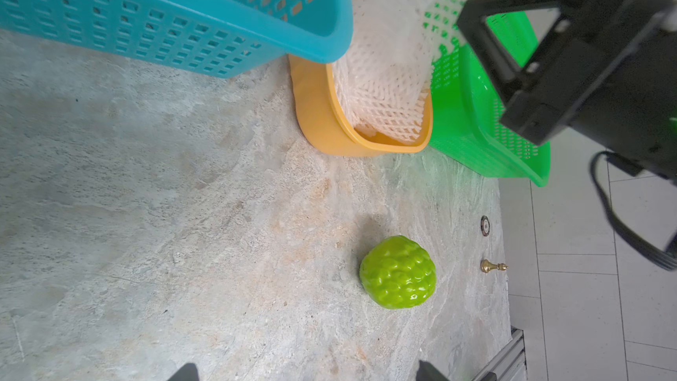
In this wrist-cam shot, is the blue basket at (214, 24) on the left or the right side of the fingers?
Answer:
Left.
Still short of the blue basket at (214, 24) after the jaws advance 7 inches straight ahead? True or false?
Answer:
False.
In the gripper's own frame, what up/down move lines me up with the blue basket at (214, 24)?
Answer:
4.3 inches up.
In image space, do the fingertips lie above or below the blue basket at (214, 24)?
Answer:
Below.
